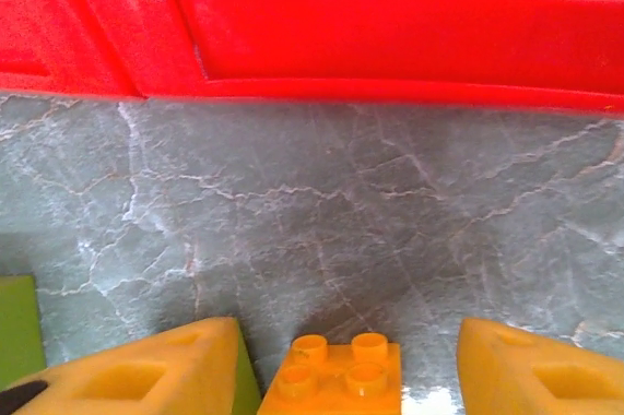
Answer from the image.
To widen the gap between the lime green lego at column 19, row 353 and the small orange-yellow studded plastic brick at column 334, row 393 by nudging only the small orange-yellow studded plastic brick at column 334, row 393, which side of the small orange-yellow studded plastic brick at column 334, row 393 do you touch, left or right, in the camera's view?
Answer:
left
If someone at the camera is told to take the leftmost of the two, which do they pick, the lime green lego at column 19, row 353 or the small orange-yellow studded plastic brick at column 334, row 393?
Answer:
the lime green lego
